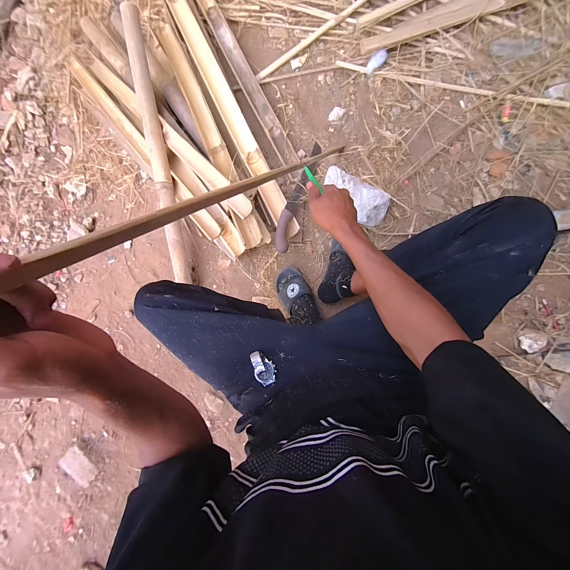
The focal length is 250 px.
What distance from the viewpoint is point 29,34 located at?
1054 mm

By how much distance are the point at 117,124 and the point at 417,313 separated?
1135 millimetres

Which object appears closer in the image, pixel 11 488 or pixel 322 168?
pixel 322 168

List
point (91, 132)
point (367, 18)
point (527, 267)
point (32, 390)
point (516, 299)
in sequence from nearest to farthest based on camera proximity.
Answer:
point (32, 390) < point (527, 267) < point (516, 299) < point (367, 18) < point (91, 132)

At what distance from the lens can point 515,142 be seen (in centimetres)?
72.4

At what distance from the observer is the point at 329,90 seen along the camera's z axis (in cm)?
83.9

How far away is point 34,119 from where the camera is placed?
40.94 inches

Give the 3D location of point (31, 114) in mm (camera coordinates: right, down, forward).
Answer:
(-1071, -720, 1034)

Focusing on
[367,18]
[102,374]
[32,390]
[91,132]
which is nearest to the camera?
[32,390]

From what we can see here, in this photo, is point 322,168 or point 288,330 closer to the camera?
point 288,330

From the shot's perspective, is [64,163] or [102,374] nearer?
[102,374]

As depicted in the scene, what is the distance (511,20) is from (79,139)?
155.2 centimetres

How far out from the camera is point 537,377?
63.1cm

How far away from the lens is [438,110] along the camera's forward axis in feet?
2.550

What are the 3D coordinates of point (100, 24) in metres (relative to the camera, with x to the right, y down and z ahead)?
(-0.709, -1.001, 0.941)

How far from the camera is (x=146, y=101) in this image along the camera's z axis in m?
0.743

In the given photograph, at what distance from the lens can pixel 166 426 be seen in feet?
0.890

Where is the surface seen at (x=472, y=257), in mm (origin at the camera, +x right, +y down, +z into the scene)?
(283, -41, 369)

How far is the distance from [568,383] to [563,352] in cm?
7.7

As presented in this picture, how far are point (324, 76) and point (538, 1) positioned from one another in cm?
64.0

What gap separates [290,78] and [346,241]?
0.825 metres

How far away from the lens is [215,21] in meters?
0.873

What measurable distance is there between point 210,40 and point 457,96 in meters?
0.859
